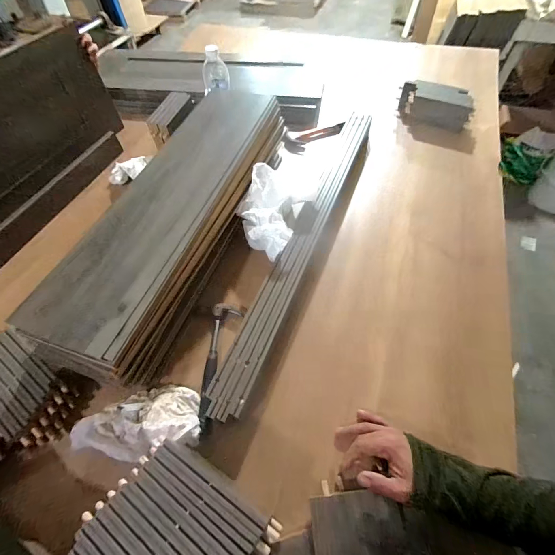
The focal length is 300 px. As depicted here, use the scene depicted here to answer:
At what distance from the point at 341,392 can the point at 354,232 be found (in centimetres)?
35.1

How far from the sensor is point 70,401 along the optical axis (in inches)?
18.83

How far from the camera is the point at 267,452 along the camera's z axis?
462mm

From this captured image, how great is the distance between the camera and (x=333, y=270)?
63.1 cm

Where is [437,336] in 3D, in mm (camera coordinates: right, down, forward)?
(288, 105, 533)

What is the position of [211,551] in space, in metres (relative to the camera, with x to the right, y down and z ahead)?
(-0.069, 0.288, 0.312)

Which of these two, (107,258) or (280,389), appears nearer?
(107,258)

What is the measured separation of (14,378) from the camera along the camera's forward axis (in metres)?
0.463

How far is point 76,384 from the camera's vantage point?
48.3 cm

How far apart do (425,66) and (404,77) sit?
0.352 ft

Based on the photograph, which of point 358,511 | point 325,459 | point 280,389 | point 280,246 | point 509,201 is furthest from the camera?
point 509,201

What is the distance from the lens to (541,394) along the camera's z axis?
1.311 m

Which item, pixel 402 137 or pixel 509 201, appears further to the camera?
pixel 509 201

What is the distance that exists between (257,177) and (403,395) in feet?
1.631

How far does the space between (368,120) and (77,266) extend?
789mm

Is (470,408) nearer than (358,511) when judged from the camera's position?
No

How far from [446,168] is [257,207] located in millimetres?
541

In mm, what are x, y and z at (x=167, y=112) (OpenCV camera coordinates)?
(-295, -445, 798)

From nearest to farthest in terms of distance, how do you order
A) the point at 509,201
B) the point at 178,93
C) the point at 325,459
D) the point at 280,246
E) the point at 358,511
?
the point at 358,511, the point at 325,459, the point at 280,246, the point at 178,93, the point at 509,201

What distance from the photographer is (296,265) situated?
1.870ft

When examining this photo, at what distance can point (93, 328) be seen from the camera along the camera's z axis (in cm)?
39.5

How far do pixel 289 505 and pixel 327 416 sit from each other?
0.435 ft

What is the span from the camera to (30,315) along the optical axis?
1.372 ft
